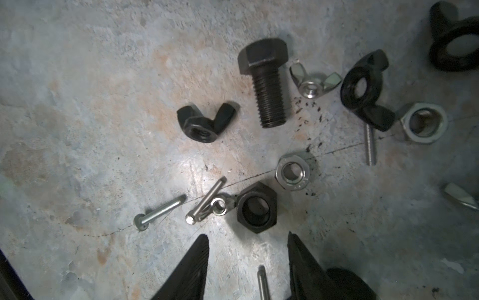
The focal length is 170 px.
Operator: In this photo, which way should my eyes move to go from the silver nut at column 423, row 120 to the black bolt at column 263, row 55, right or left?
Robot: left
Operator: For someone standing across from the camera and looking straight back at it, is the black bolt at column 263, row 55 to the right or left of the silver nut at column 423, row 120?
Robot: right
Operator: Suppose the photo is turned upside down. Does the silver nut at column 423, row 120 end up nearer the top than the black nut at column 257, row 211?
Robot: no
